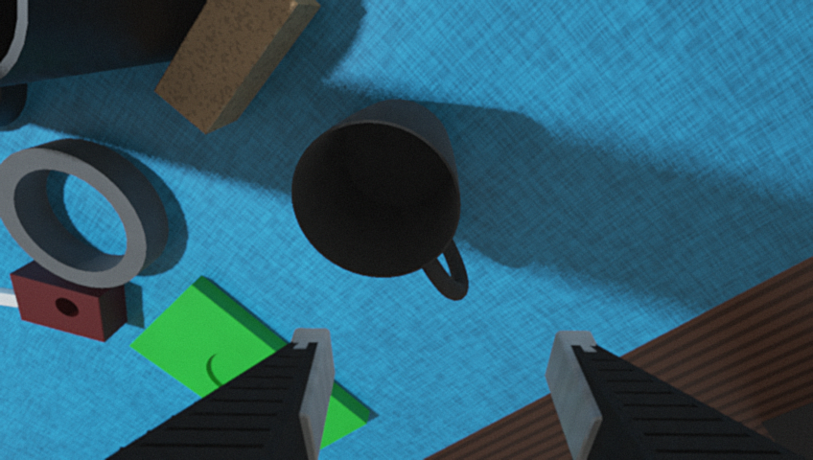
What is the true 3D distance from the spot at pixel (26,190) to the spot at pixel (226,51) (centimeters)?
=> 19 cm.
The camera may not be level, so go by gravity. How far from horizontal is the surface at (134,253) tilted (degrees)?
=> 0°.
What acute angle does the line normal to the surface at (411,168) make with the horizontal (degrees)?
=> 90°.
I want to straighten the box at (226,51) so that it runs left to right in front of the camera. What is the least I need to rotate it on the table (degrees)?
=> 46°.
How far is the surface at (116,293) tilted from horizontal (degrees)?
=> 90°.
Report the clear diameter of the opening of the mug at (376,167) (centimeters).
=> 7 cm.
